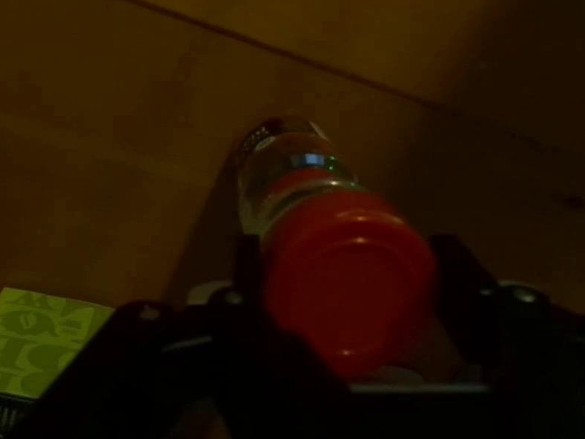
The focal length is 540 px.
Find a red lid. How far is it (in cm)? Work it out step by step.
Position in the image: (351, 262)
Edges: (285, 214), (411, 344)
Apparent size = √((411 - 285)² + (344 - 214)²) = 181 px
Actual size ≈ 5.3 cm
Depth = focal length · actual size / apparent size = 540 · 5.3 / 181 = 15.8 cm
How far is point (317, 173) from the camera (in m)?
0.188
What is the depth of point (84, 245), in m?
0.295
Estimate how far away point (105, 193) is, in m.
0.286
